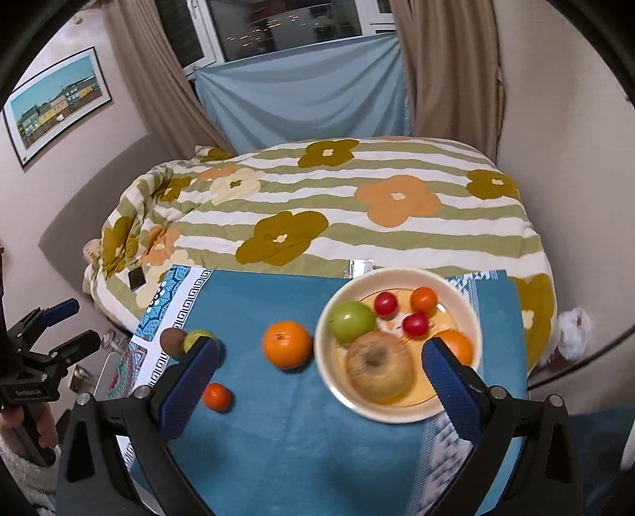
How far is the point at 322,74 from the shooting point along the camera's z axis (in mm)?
1050

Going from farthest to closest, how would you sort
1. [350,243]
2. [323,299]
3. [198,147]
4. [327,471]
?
1. [198,147]
2. [350,243]
3. [323,299]
4. [327,471]

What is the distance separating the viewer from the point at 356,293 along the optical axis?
32.3 cm

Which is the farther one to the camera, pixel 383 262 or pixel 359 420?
pixel 383 262

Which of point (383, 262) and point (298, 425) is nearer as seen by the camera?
point (298, 425)

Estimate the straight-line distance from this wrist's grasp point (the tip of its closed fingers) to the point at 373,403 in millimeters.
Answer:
161

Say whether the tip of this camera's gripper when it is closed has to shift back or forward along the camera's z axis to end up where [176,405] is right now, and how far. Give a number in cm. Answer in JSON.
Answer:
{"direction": "back", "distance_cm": 6.6}

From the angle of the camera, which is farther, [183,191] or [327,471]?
[183,191]

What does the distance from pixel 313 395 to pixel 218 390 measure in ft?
0.394

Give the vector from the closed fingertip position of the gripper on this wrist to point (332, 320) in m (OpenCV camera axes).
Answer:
(0.015, 0.020, 0.147)

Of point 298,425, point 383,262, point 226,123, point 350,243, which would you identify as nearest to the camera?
point 298,425

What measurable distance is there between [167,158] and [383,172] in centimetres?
148.0

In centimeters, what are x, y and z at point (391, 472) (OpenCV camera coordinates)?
(7.9, 21.8, 18.8)

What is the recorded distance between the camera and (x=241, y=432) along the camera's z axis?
9.70 inches

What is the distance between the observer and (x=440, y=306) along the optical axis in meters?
0.295

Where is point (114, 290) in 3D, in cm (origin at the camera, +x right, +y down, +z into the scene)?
(-84.5, 8.0, 74.1)

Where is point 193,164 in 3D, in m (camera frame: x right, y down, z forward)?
(-0.790, -0.675, 1.293)

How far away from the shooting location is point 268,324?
1.134 ft

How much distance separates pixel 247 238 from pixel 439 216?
0.622m

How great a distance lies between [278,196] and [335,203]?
25.5cm

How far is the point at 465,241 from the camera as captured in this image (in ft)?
1.898

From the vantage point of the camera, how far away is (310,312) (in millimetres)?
346

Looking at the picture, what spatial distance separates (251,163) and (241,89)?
24.10 inches

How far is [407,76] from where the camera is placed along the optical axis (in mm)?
896

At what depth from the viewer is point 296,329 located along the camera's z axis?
0.927 ft

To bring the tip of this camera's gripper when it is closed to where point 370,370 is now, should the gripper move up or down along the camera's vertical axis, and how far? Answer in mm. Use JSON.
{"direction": "down", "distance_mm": 58}

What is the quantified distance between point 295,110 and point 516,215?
51.57 inches
